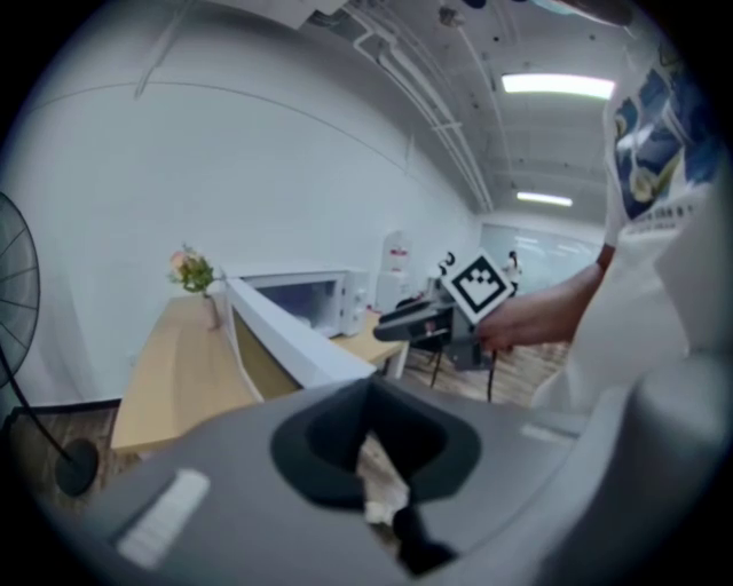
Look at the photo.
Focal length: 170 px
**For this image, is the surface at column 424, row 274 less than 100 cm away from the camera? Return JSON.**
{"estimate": false}

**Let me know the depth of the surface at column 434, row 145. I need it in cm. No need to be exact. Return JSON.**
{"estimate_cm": 224}

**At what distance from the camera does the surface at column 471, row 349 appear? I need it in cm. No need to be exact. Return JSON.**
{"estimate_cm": 21}

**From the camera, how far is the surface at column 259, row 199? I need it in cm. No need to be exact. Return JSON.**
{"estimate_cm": 94}

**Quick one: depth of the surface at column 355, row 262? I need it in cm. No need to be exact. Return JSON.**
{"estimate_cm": 167}

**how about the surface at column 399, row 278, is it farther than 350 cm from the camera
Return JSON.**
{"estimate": false}

